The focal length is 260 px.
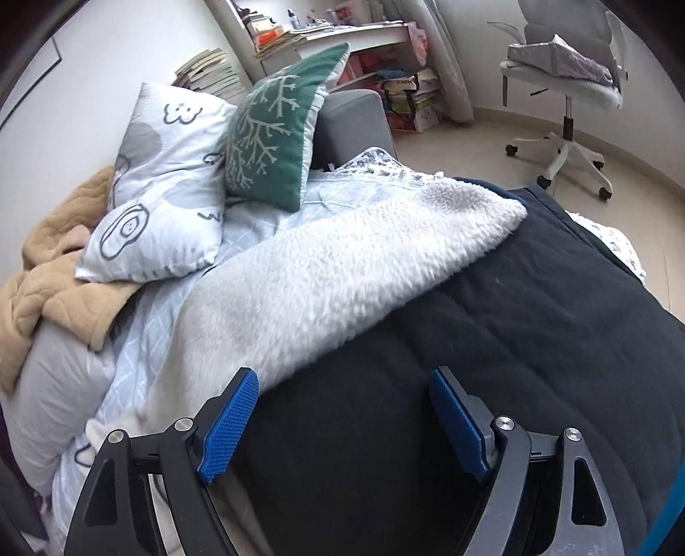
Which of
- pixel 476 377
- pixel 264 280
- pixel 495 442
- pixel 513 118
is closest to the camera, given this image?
pixel 495 442

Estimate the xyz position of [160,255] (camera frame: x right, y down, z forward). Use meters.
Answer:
(-0.355, -0.086, 0.417)

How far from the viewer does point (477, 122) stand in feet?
4.093

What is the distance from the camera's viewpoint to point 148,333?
415 mm

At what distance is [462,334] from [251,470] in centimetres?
12.4

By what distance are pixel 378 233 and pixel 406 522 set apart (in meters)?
0.161

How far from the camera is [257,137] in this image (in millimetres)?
415

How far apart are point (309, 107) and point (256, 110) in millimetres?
126

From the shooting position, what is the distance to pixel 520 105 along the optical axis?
1.011 m

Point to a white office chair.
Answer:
(564, 86)

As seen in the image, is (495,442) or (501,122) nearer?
(495,442)

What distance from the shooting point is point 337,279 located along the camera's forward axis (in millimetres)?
149

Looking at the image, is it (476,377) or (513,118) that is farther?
(513,118)

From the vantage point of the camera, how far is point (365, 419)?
10.9 cm

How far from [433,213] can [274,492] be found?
7.40 inches

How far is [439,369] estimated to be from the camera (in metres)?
0.105

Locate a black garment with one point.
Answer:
(492,350)

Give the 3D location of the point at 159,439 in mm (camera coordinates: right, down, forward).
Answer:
(-56, 43, 57)

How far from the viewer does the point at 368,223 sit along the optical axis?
18.0cm
